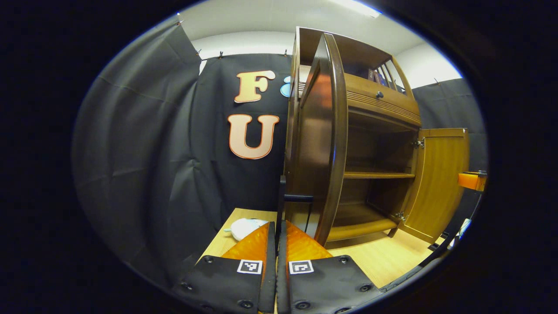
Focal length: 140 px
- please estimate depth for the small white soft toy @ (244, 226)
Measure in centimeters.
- 51.3 cm
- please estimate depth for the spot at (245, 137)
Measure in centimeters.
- 87.7 cm
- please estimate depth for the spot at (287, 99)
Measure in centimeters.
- 86.5 cm
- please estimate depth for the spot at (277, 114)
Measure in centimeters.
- 87.0 cm
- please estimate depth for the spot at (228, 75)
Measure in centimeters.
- 86.5 cm
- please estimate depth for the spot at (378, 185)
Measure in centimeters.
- 67.3 cm
